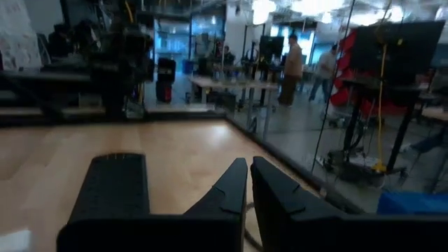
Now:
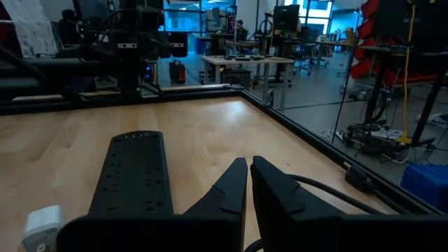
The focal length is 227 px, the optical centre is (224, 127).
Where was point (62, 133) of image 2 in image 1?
[40, 151]
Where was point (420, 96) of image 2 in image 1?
[393, 126]
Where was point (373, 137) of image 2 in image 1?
[351, 164]
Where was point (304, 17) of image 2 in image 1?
[288, 48]
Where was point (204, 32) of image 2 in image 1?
[192, 55]
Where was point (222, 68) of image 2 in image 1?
[208, 91]
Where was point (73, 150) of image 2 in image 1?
[50, 169]
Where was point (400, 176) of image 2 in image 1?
[376, 202]
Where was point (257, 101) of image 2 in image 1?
[241, 125]
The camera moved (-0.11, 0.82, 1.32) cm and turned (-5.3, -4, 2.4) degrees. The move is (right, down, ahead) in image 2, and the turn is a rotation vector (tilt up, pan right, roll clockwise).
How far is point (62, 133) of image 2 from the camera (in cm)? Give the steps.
Match in image 1: (40, 151)
Lens distortion: small
With the camera's turn undone = (40, 151) rotated by (5.3, 4, -2.4) degrees = (67, 136)
Shift in x = 67 - 62 = 5 px, too small to triangulate
Depth by eye ≈ 50.5 cm
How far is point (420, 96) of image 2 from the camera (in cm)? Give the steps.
Match in image 1: (393, 126)
Lens distortion: small
With the camera's turn undone = (393, 126) rotated by (5.3, 4, -2.4) degrees = (420, 96)
Shift in x = 420 - 420 = 0 px, too small to triangulate
Depth by eye ≈ 357.2 cm
